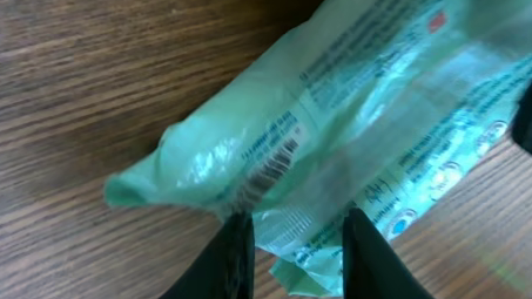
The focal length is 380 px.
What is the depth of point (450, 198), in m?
0.176
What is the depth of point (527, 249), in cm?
25.1
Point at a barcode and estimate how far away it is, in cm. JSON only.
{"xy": [264, 177], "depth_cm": 9.4}
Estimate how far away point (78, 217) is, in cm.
9.1
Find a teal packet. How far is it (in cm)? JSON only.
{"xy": [365, 111], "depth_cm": 9.8}
